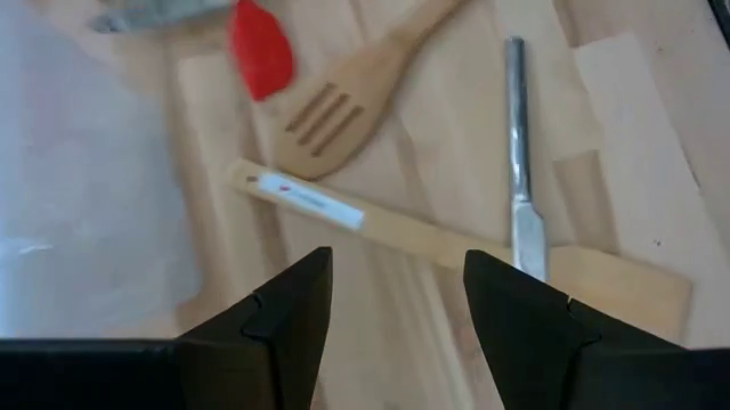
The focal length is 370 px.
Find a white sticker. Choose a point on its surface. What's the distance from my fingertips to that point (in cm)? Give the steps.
Where the fingertips would meet: at (401, 272), depth ~ 11.0 cm
White sticker: at (310, 198), depth ~ 24.9 cm
Forward = object depth - fingertip depth = 24.9 - 11.0 = 13.9 cm
Right of the fingertips ~ -4.8 cm
Down from the fingertips ~ -2.5 cm
Distance = sqrt(forward**2 + right**2 + down**2) = sqrt(13.9**2 + (-4.8)**2 + (-2.5)**2) = 14.9 cm
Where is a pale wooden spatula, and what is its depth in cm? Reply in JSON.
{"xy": [456, 242], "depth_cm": 24.3}
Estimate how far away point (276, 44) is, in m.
0.265
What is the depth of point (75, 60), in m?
0.277
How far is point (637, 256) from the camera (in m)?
0.237
